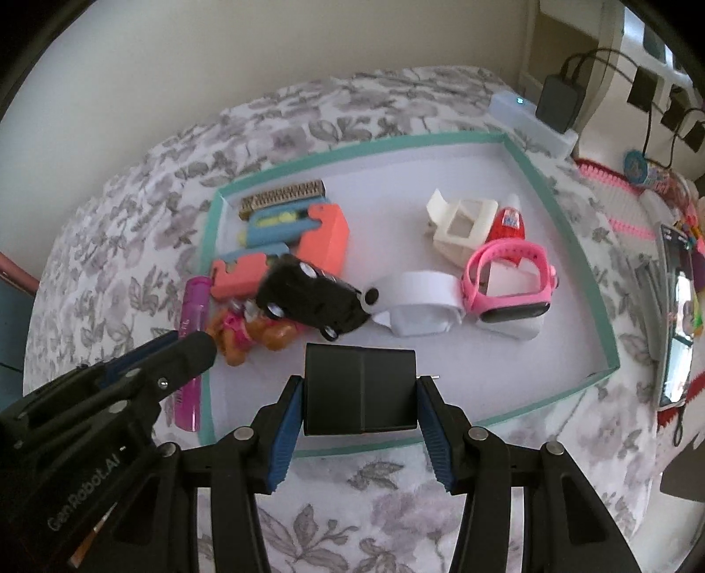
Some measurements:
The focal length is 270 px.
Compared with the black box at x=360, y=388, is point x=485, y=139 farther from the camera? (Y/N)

Y

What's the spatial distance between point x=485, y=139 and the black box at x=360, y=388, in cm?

24.9 cm

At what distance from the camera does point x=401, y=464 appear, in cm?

15.2 cm

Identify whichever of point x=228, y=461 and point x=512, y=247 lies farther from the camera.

Point x=512, y=247

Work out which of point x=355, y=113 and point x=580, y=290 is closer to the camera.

Point x=580, y=290

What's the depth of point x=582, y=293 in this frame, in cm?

15.4 cm

